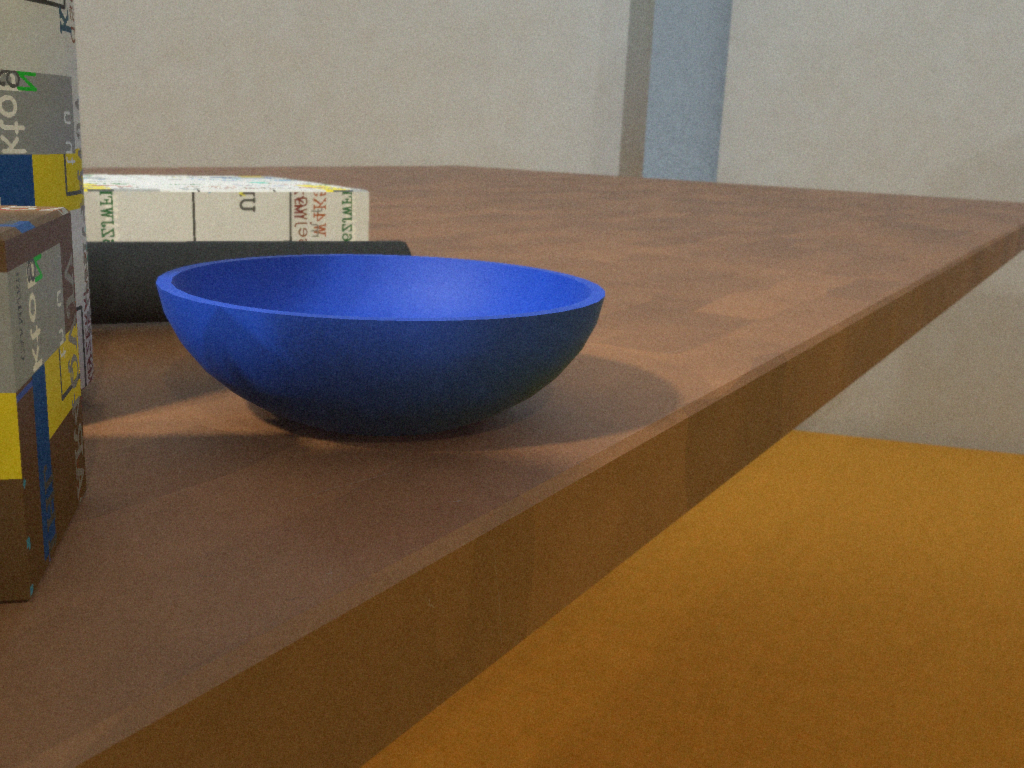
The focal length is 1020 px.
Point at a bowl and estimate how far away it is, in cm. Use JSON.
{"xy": [380, 353], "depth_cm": 18.4}
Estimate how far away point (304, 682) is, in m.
0.135
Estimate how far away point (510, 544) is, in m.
0.179
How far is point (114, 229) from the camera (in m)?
0.370
